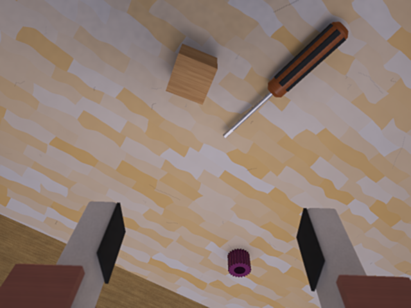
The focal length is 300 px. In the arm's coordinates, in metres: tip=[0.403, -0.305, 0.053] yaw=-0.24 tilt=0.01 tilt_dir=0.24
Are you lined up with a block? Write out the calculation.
Block: at (193, 74)
Spot straight below the gripper: (212, 101)
Error right in the picture ≈ -0.014 m
Error up in the picture ≈ 0.034 m
Picture right, in the arm's axes = (cos(yaw), sin(yaw)) = (cos(-0.24), sin(-0.24)) = (0.971, -0.238)
Picture up, in the arm's axes = (-sin(yaw), cos(yaw)) = (0.238, 0.971)
Move = error right × picture right + error up × picture up = -0.014 × (0.971, -0.238) + 0.034 × (0.238, 0.971) = (-0.006, 0.036) m
Target = tip + move = (0.403, -0.305) + (-0.006, 0.036) = (0.397, -0.269) m
Length of the move = √((-0.006)² + 0.036²) = 0.036 m
Lined up (within 0.02 m)? 0.036 ≥ 0.02, so no
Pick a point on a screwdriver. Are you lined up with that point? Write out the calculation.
Screwdriver: at (300, 66)
Spot straight below the gripper: (212, 101)
Error right in the picture ≈ 0.066 m
Error up in the picture ≈ 0.038 m
Picture right, in the arm's axes = (cos(yaw), sin(yaw)) = (cos(-0.24), sin(-0.24)) = (0.971, -0.238)
Picture up, in the arm's axes = (-sin(yaw), cos(yaw)) = (0.238, 0.971)
Move = error right × picture right + error up × picture up = 0.066 × (0.971, -0.238) + 0.038 × (0.238, 0.971) = (0.073, 0.021) m
Target = tip + move = (0.403, -0.305) + (0.073, 0.021) = (0.476, -0.284) m
Length of the move = √(0.073² + 0.021²) = 0.076 m
Lined up (within 0.02 m)? 0.076 ≥ 0.02, so no
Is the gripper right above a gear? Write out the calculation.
Gear: at (239, 263)
Spot straight below the gripper: (212, 101)
Error right in the picture ≈ 0.036 m
Error up in the picture ≈ -0.188 m
Picture right, in the arm's axes = (cos(yaw), sin(yaw)) = (cos(-0.24), sin(-0.24)) = (0.971, -0.238)
Picture up, in the arm's axes = (-sin(yaw), cos(yaw)) = (0.238, 0.971)
Move = error right × picture right + error up × picture up = 0.036 × (0.971, -0.238) + (-0.188) × (0.238, 0.971) = (-0.010, -0.191) m
Target = tip + move = (0.403, -0.305) + (-0.010, -0.191) = (0.393, -0.496) m
Length of the move = √((-0.010)² + (-0.191)²) = 0.191 m
Lined up (within 0.02 m)? 0.191 ≥ 0.02, so no
